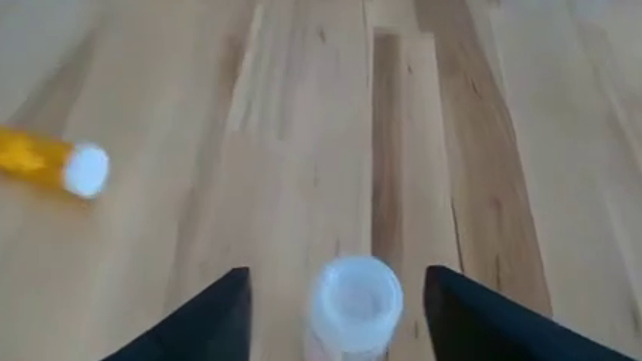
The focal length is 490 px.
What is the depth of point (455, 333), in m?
0.09
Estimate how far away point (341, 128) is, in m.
0.30
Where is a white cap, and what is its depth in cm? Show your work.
Pixel: (352, 318)
Edge pixels: (356, 256), (356, 351)
Span in pixels = 351 - 256 = 95 px
Real span ≈ 3.2 cm
Distance = focal length · real span / span in pixels = 490 · 3.2 / 95 = 16.5 cm
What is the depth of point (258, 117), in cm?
29.7
